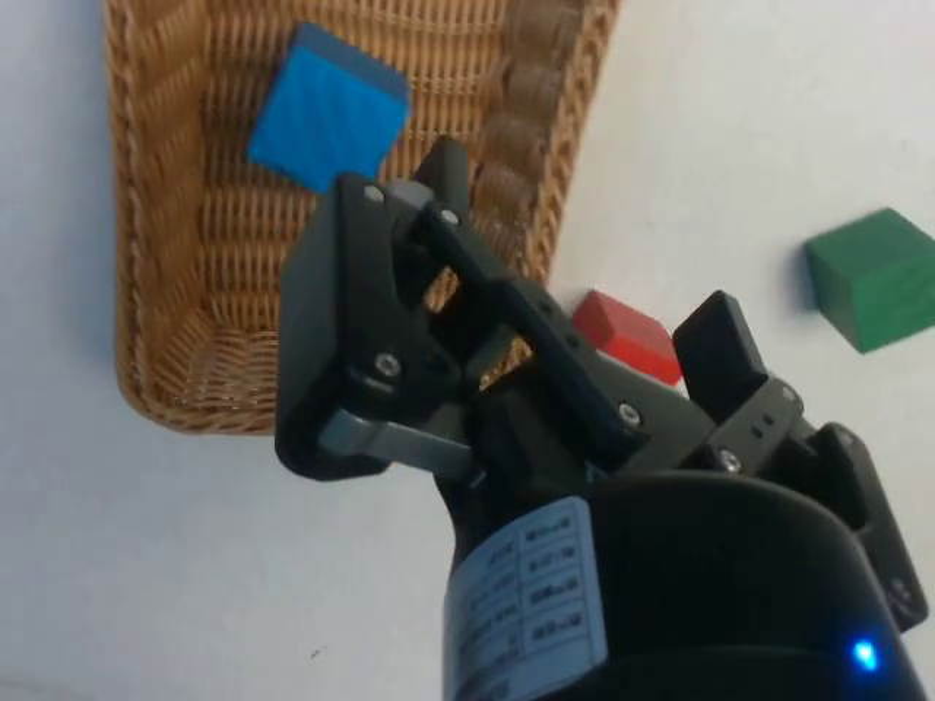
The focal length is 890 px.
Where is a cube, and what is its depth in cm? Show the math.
Pixel: (871, 266)
Opposite edges: (855, 222), (901, 337)
Apparent size = sqrt((901 - 855)^2 + (337 - 222)^2) = 124 px
Physical size ≈ 6.6 cm
Distance = focal length * physical size / apparent size = 890 * 6.6 / 124 = 47.4 cm
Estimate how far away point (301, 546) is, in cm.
56.0
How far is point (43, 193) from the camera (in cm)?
42.1
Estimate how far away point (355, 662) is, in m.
0.62
